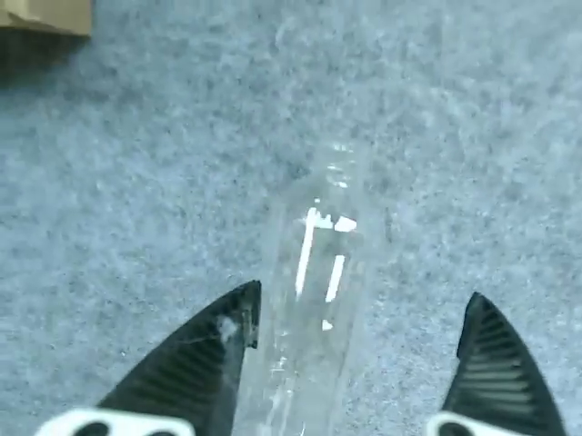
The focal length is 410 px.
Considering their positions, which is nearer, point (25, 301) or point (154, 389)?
point (154, 389)

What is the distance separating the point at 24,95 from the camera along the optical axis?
149 millimetres

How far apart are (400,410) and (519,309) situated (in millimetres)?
72

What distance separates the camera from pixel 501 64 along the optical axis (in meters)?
0.149

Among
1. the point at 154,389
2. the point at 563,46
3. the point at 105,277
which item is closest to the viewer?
the point at 154,389

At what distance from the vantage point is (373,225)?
166 millimetres

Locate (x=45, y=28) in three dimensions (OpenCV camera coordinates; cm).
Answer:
(-8.0, -6.0, 12.8)

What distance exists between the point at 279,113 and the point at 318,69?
0.069 ft

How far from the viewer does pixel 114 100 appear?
15.0 cm

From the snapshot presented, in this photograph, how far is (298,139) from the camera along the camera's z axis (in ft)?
0.509

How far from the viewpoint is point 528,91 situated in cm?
15.1

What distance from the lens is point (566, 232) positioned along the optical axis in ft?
0.550

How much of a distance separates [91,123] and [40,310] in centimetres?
8.6

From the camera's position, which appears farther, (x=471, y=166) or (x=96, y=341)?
(x=96, y=341)

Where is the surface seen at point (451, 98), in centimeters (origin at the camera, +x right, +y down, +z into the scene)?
(5.5, -4.4, 15.2)

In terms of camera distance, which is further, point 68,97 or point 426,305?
point 426,305

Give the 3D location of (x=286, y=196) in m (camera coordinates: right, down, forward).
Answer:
(-0.006, -0.009, 0.162)

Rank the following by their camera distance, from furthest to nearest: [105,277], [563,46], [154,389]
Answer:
[105,277]
[563,46]
[154,389]

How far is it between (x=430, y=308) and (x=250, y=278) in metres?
0.079

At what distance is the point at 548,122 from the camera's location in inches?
6.09

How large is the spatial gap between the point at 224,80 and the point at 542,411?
0.439 ft

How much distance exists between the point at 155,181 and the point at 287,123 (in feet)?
0.183

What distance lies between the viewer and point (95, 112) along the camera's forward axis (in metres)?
0.151
